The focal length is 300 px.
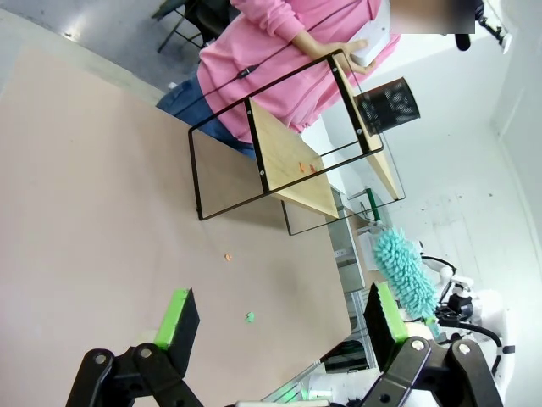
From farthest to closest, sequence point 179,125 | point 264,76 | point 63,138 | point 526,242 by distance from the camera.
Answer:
point 526,242
point 264,76
point 179,125
point 63,138

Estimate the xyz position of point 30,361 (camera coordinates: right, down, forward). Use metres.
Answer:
(-0.249, 0.144, 0.211)

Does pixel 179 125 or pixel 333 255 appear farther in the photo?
pixel 333 255

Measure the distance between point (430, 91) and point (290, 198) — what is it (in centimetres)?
290.1

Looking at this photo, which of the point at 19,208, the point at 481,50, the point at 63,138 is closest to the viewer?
the point at 19,208

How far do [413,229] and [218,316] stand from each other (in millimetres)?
3321

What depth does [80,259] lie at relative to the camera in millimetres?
314

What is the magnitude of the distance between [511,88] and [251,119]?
11.483ft

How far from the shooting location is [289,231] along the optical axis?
931 mm

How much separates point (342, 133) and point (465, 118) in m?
1.627

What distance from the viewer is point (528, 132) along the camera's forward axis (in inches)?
94.88

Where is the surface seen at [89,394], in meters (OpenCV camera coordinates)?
(-0.056, 0.052, 0.068)

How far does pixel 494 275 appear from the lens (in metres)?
2.730

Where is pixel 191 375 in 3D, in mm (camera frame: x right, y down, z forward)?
(-128, 234, 406)

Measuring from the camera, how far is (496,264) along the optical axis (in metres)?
2.740

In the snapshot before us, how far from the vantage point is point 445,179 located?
130.16 inches

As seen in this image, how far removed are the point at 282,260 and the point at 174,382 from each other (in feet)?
2.447

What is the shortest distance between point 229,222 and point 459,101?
330.0cm

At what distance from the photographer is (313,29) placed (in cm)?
61.7

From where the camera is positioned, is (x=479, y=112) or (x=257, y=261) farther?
(x=479, y=112)

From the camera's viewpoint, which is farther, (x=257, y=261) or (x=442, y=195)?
(x=442, y=195)

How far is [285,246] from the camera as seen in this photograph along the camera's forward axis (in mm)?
867

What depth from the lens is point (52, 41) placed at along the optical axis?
94.4cm
